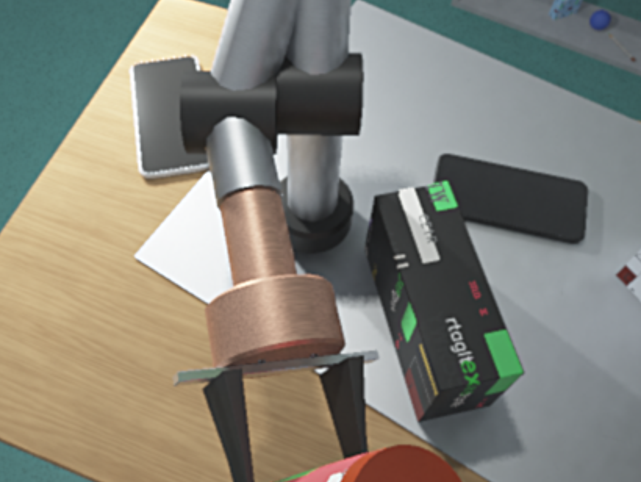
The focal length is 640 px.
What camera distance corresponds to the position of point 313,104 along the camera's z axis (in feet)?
1.424

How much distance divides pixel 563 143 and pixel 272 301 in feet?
1.427

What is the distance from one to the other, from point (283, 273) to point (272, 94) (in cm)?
12.1

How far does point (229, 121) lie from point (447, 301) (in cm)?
20.5

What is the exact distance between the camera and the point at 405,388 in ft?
1.762

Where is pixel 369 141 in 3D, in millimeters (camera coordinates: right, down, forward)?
(50, -102, 660)

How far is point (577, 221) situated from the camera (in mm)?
612

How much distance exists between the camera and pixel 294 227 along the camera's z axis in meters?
0.568

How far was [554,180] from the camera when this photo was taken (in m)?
0.633

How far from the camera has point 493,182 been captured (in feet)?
2.068

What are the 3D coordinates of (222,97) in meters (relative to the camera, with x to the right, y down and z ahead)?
(-0.065, -0.094, 0.420)

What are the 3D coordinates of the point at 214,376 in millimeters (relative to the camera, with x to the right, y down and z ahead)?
(-60, 76, 356)

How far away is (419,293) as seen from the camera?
1.567 feet

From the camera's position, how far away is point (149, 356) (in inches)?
21.48

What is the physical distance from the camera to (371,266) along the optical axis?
22.95 inches
